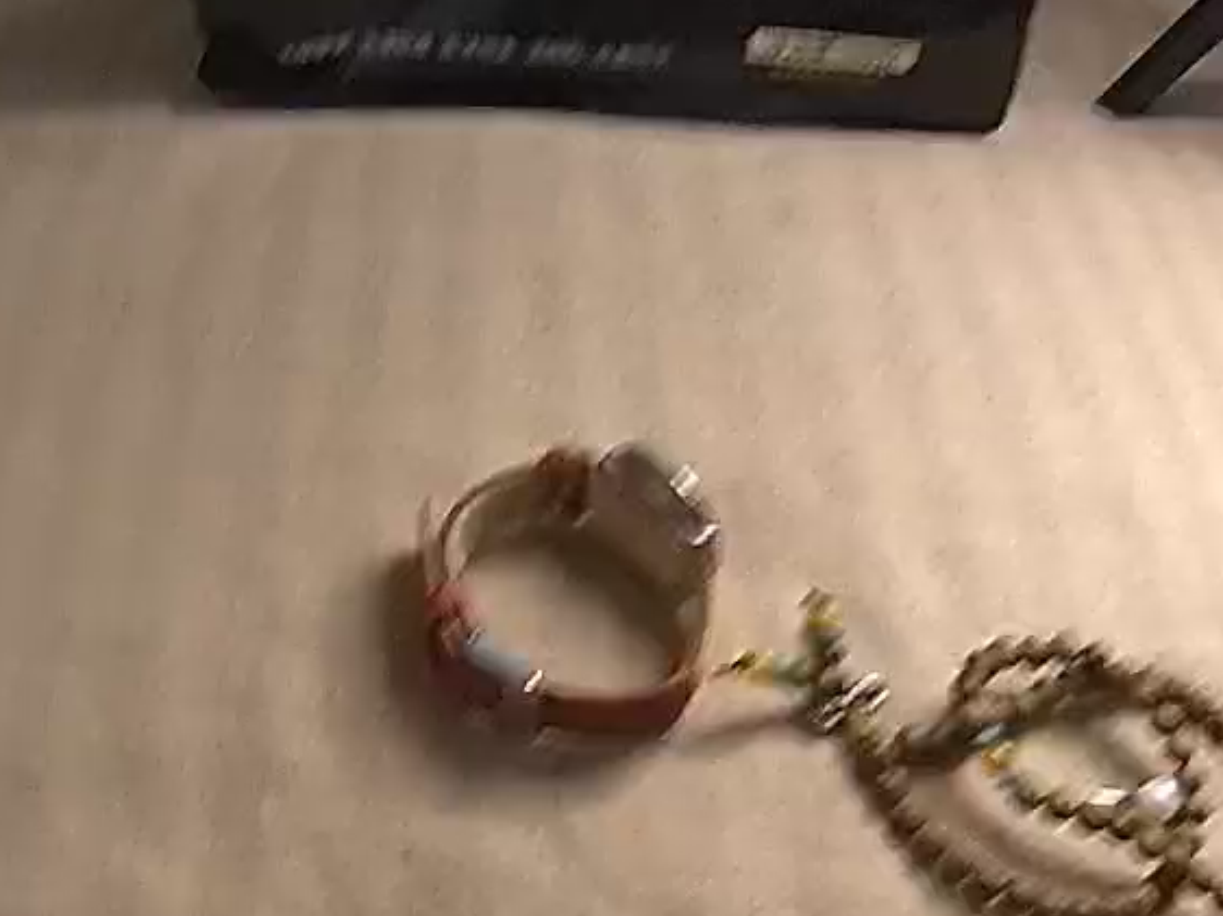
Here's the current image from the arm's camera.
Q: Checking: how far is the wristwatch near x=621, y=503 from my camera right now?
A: The wristwatch near x=621, y=503 sits about 26 centimetres away.
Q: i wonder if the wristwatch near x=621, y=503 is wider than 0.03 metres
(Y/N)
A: Y
